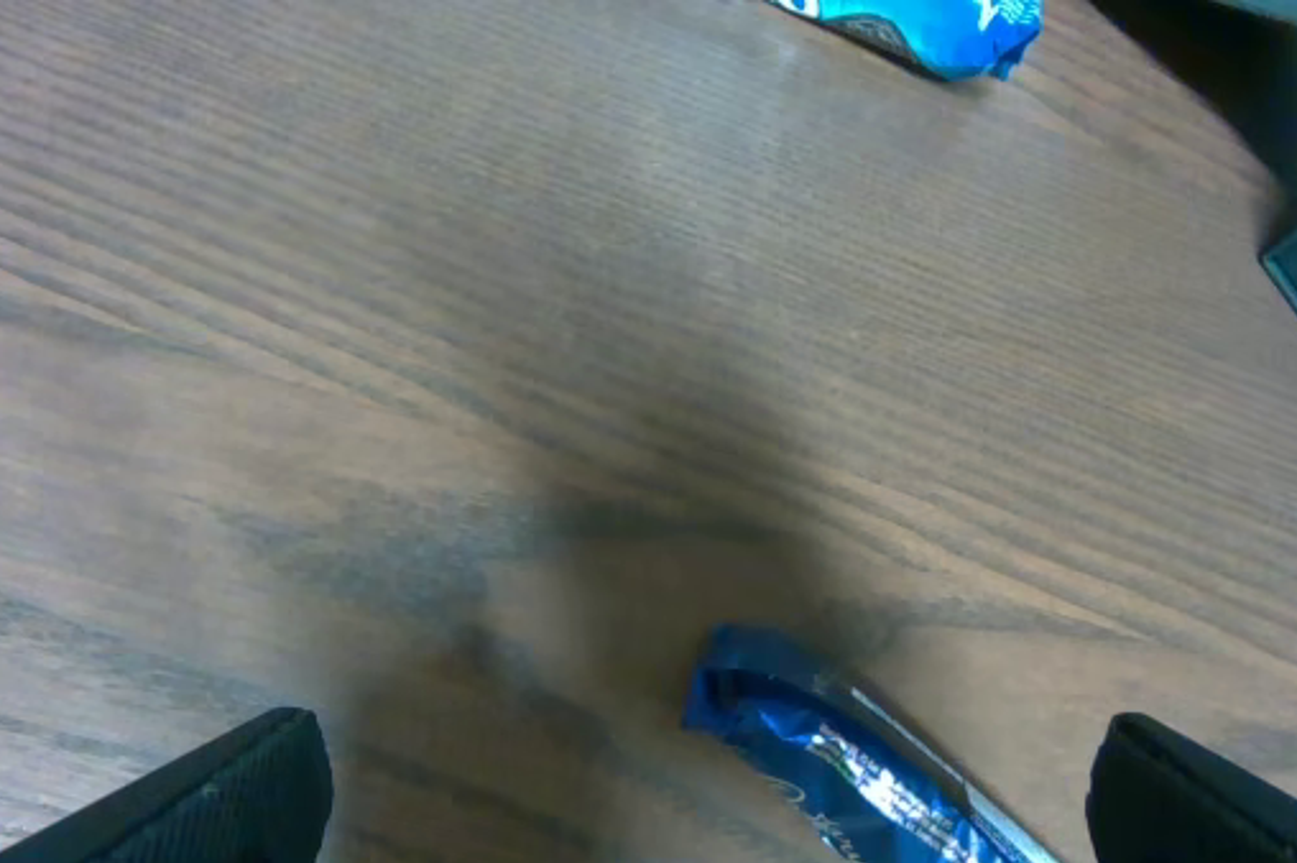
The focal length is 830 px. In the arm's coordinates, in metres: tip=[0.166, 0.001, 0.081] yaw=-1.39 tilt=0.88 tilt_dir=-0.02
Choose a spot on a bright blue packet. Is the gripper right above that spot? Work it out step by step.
Bright blue packet: at (956, 37)
Spot straight below the gripper: (591, 780)
Offset right in the picture: about 0.103 m
Offset up in the picture: about 0.230 m
Picture right, in the arm's axes = (cos(yaw), sin(yaw)) = (cos(-1.39), sin(-1.39)) = (0.180, -0.984)
Picture up, in the arm's axes = (-sin(yaw), cos(yaw)) = (0.984, 0.180)
Move = offset right * picture right + offset up * picture up = 0.103 * (0.180, -0.984) + 0.230 * (0.984, 0.180) = (0.245, -0.060) m
Goal = tip + move = (0.166, 0.001) + (0.245, -0.060) = (0.411, -0.059) m
Distance to move = sqrt(0.245^2 + (-0.060)^2) = 0.252 m
Lined up (within 0.02 m)? 0.252 >= 0.02, so no
